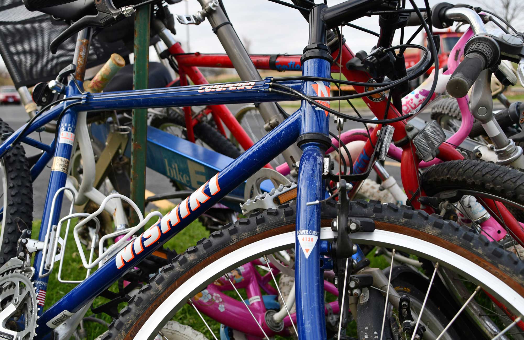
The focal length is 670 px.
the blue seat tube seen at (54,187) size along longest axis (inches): 18
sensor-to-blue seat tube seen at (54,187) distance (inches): 52
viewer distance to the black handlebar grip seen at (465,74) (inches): 40
